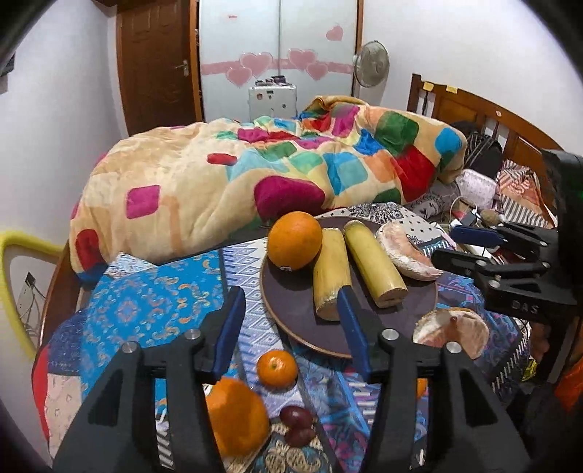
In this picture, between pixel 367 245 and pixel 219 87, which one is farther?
pixel 219 87

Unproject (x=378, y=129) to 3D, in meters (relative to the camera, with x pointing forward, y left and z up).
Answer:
(0.667, -0.293, 0.358)

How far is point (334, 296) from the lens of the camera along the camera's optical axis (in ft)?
0.600

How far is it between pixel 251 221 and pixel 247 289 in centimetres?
22.0

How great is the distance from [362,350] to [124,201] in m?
0.560

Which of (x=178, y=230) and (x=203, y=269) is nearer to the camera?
(x=203, y=269)

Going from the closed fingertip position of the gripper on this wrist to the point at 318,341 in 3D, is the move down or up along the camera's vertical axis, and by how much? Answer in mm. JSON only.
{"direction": "down", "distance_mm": 56}

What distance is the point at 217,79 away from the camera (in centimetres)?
147.8

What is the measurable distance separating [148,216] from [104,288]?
0.221 meters

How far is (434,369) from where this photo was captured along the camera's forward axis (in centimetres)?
5.9

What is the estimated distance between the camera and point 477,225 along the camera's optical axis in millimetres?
543

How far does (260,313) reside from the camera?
21.4 centimetres

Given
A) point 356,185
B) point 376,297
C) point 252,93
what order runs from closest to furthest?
1. point 376,297
2. point 356,185
3. point 252,93

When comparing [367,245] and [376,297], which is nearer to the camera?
[376,297]

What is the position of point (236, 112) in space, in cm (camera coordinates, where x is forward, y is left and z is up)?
(171.7, 48.8, 107.3)

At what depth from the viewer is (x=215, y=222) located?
1.364ft

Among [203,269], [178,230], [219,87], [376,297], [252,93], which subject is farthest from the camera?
[219,87]

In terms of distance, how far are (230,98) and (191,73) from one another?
0.427 m

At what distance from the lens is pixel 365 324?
83 millimetres

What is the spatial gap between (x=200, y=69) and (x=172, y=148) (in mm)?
1377

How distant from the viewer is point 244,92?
1626mm

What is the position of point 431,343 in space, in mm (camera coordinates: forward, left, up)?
(150, -120, -95)

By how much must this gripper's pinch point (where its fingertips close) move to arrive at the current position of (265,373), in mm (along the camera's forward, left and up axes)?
(18, 20, -73)

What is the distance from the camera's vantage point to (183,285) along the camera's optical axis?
23.8 cm

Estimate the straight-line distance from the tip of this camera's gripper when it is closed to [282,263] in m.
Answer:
0.090

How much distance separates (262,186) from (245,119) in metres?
1.683

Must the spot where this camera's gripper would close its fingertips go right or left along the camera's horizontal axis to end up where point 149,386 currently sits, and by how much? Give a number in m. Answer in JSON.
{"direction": "left", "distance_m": 0.050}
